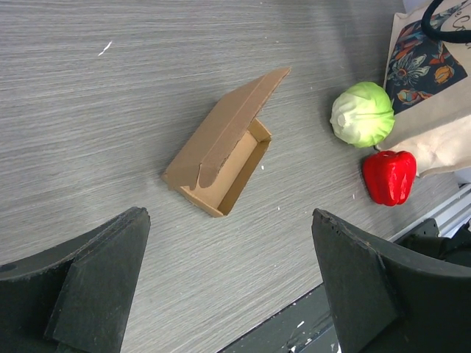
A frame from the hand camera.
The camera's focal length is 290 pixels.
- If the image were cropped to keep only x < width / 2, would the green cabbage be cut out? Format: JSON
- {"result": "yes"}
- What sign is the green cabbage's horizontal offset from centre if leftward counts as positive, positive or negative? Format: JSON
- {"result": "negative"}
